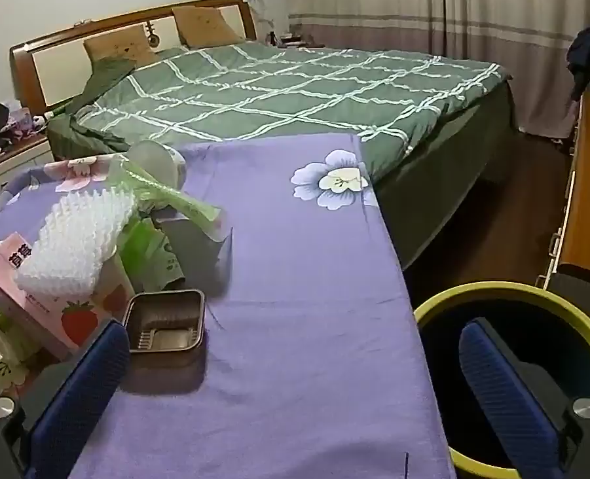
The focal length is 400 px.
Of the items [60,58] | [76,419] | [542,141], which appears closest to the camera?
[76,419]

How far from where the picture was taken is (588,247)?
61.7 centimetres

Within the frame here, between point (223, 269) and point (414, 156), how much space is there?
2.777ft

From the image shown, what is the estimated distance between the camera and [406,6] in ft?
8.844

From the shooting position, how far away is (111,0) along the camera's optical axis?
212.3 centimetres

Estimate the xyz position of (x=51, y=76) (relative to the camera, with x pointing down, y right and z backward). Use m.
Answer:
(-0.960, -1.474, -1.955)

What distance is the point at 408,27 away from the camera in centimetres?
277.4

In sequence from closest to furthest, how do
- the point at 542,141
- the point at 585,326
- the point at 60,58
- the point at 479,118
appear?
the point at 585,326 → the point at 479,118 → the point at 60,58 → the point at 542,141

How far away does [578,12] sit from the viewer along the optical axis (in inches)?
74.12

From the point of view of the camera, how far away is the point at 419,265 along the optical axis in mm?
1565

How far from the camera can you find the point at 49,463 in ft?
0.207

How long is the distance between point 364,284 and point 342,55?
228.0cm

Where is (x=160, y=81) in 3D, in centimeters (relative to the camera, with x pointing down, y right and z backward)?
(-88.8, -76.4, -206.7)

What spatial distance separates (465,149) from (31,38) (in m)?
2.454

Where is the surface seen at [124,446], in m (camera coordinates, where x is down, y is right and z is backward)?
(0.147, -0.118, -0.237)

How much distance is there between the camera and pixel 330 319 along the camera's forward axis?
32.9 cm

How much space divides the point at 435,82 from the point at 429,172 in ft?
2.188

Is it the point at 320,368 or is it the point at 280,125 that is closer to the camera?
the point at 320,368

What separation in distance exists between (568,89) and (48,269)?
2990 millimetres

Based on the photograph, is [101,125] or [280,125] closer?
[280,125]

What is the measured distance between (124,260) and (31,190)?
42.9 centimetres

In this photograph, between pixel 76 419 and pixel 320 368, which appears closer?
pixel 76 419

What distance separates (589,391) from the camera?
0.999ft
